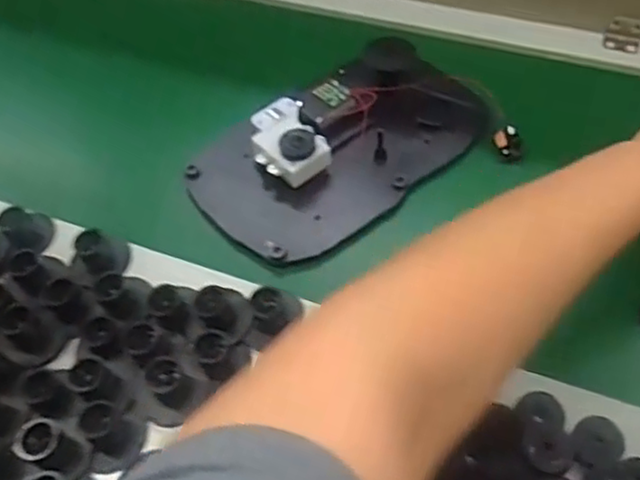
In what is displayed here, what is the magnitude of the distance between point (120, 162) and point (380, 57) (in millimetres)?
476

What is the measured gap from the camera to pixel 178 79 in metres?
0.885

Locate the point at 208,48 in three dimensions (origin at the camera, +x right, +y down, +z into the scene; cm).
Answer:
(-14.5, -25.2, 88.7)

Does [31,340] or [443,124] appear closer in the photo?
[31,340]

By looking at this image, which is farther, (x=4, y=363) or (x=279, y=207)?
(x=279, y=207)

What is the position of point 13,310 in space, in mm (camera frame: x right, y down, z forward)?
(-191, 44, 432)

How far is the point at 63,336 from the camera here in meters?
0.433

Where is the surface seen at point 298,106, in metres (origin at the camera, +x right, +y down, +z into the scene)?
(-0.016, -0.102, 0.513)

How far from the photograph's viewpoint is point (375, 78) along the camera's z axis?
20.83 inches

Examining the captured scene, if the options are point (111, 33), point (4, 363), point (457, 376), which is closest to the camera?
point (457, 376)

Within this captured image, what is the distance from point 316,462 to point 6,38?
2.268 ft

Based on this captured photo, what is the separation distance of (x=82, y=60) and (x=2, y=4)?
10.8 cm

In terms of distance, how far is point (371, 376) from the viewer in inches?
9.60

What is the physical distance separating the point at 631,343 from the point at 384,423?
24.5 centimetres

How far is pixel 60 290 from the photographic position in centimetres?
43.4

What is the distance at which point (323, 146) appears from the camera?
49.0 centimetres

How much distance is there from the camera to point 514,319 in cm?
29.7

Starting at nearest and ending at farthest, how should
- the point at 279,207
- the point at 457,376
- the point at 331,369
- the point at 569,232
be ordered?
the point at 331,369
the point at 457,376
the point at 569,232
the point at 279,207

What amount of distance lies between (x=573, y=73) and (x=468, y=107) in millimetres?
101

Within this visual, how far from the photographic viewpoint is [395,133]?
515 mm

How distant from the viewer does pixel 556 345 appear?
1.403 ft

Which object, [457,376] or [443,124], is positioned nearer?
[457,376]

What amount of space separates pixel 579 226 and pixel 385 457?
0.151 meters
